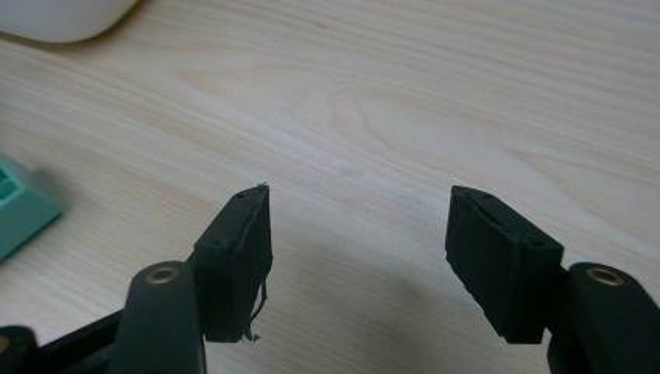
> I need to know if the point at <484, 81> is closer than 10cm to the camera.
no
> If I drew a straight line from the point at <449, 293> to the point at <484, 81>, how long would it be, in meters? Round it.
Best guess: 0.10m.
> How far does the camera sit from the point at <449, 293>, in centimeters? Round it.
12cm, roughly.
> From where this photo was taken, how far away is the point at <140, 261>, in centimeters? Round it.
Close to 13cm.
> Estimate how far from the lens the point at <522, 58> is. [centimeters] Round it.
It's about 17cm away.
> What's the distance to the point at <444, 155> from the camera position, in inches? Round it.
It's 6in away.
